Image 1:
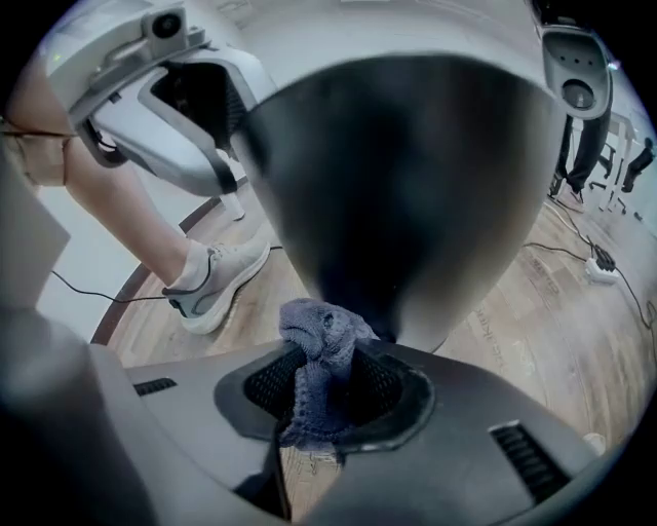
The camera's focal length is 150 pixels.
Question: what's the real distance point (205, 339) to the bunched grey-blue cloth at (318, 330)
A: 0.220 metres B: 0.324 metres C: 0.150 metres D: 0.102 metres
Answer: B

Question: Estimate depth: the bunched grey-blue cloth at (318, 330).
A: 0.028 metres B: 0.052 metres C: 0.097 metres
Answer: C

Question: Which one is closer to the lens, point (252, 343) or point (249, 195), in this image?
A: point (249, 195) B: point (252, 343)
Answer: B

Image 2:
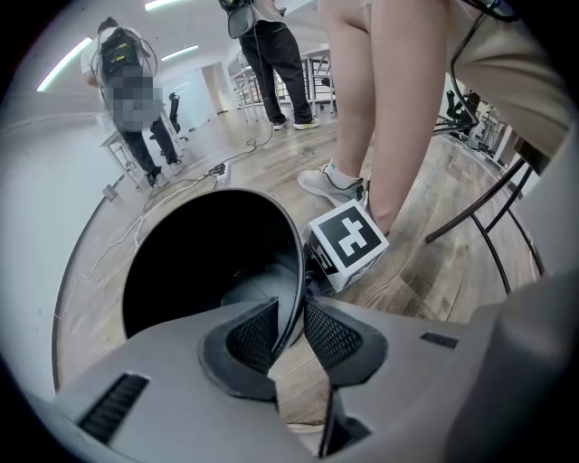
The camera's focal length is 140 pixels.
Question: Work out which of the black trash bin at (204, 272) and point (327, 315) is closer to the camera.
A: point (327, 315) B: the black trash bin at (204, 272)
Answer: A

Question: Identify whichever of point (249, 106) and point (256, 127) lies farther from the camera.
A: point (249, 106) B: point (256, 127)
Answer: A

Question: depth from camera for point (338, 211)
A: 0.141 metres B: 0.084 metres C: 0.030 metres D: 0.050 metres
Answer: A

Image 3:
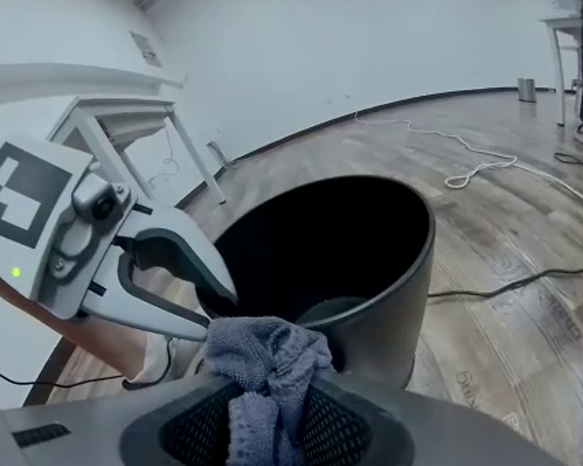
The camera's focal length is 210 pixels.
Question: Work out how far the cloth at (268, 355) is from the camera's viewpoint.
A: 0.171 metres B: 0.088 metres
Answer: B

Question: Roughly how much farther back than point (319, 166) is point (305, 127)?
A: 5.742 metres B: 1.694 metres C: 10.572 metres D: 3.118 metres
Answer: B

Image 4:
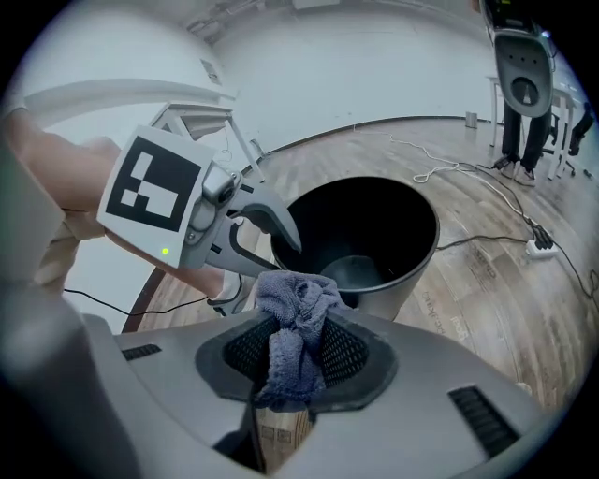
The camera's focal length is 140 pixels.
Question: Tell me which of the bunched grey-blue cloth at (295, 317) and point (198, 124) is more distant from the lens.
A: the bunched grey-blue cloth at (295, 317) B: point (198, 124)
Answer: B

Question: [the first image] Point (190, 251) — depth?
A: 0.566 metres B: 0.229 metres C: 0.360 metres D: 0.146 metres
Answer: B

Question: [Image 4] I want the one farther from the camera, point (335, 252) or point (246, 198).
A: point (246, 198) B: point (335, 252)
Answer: B

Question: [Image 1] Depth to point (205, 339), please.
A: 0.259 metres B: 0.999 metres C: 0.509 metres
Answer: A

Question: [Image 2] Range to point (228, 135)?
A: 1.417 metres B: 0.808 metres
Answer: A

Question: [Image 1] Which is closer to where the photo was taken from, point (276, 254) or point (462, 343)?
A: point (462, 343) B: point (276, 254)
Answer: A

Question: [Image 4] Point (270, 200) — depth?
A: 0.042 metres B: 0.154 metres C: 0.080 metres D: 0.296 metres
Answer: B

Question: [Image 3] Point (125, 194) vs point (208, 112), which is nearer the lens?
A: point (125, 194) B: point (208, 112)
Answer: A

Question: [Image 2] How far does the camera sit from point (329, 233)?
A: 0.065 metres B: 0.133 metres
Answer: B

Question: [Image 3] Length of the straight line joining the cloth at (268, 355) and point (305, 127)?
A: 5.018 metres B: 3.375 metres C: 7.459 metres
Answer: B

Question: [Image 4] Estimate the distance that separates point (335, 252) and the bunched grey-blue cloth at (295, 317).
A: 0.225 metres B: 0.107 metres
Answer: A

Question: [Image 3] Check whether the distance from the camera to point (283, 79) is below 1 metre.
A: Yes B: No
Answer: B

